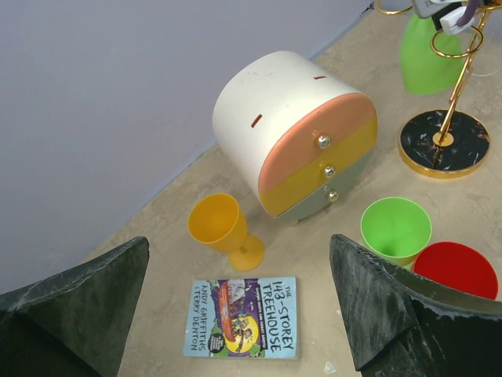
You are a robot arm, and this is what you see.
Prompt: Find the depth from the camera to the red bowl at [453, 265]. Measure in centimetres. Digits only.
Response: 36.7

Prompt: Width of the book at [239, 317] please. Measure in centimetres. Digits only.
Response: 12.7

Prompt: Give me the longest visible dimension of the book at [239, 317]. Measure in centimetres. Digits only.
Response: 19.6

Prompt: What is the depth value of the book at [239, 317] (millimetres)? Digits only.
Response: 525

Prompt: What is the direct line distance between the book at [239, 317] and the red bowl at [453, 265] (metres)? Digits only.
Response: 0.337

